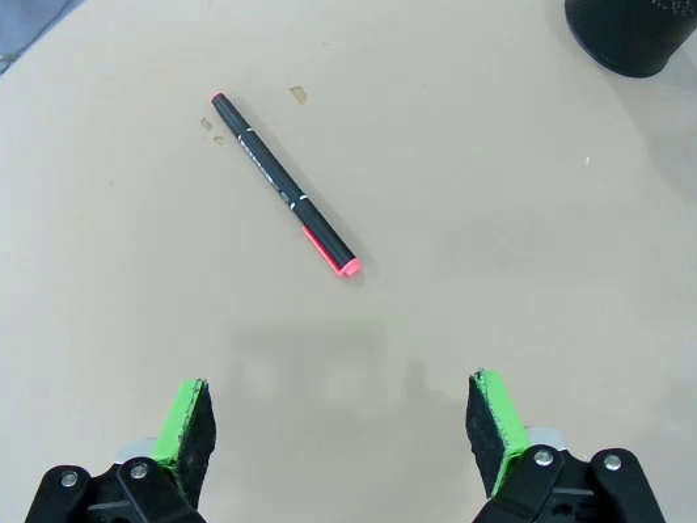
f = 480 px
Give the depth of the black pen at pixel (284, 186) relative to the camera. (in m)
Answer: 0.249 m.
how far between point (148, 307) and point (429, 53)
(in m)
Answer: 0.222 m.
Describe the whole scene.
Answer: A black pen or marker with pinkish-red accents lies diagonally on a pale, slightly marked surface. Two black gripper fingers with bright green parts reach in from the bottom corners, open and apart. A dark, rounded object is partly visible at the top right, and something bluish-grey shows in the top left corner.
Could you check if point (370, 328) is closer to the camera than 0.4 m? Yes or no?
Answer: Yes.
Measure point (655, 485) to the black pen at pixel (284, 186), straight line. (in m)
Answer: 0.279 m.
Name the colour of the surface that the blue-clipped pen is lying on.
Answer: Pale beige or off-white, but the pen's clip is pinkish red, not blue.
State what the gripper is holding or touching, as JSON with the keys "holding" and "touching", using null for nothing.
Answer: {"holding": null, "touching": null}
